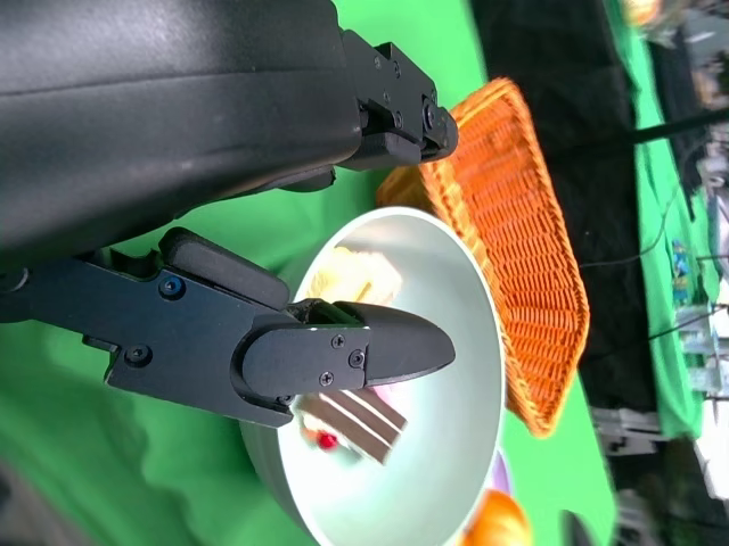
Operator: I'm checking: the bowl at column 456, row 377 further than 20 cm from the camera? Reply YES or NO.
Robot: YES.
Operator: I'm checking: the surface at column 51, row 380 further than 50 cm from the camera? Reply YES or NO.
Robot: NO.
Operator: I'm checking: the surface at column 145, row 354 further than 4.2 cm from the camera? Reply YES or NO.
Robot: YES.
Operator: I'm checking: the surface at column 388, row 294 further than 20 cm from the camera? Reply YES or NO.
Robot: YES.
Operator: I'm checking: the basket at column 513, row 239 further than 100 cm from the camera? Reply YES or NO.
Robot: NO.
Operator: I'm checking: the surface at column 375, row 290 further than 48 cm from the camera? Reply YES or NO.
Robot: NO.
